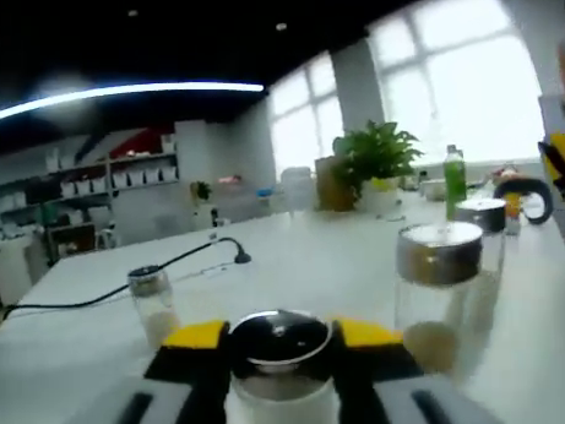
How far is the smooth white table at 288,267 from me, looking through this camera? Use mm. 472 millimeters
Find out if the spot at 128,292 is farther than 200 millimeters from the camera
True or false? true
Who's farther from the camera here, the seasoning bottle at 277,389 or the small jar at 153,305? the small jar
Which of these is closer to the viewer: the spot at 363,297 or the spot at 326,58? the spot at 363,297
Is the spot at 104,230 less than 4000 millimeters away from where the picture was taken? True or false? true
